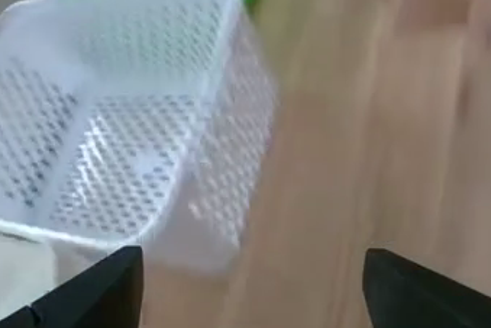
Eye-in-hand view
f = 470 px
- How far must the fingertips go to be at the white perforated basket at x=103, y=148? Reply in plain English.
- Measured at the fingertips, my distance to the white perforated basket at x=103, y=148 is 248 millimetres.
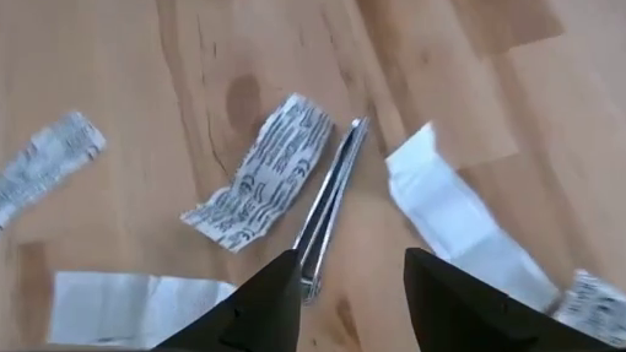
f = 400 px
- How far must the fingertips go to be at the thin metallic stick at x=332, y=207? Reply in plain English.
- Measured at the fingertips, my distance to the thin metallic stick at x=332, y=207 is 56 millimetres.
